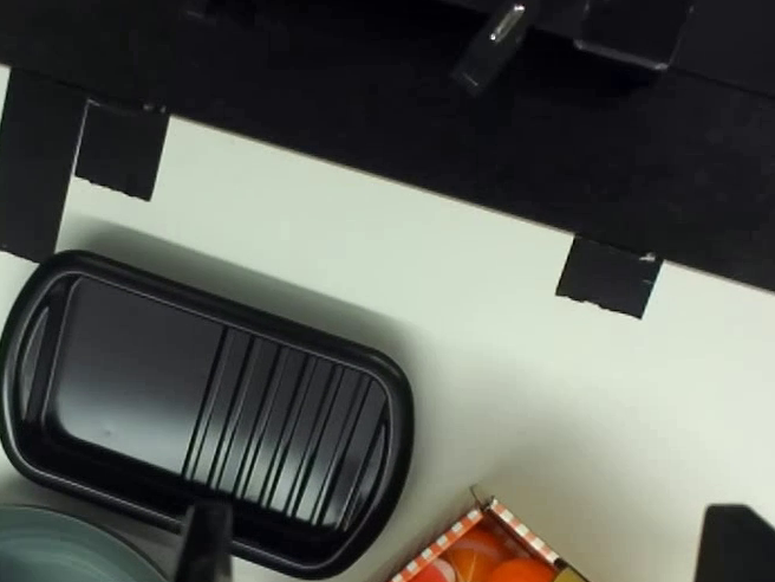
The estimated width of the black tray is 14.9 centimeters.
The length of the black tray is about 26.1 centimeters.
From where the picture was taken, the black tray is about 55.4 centimeters away.
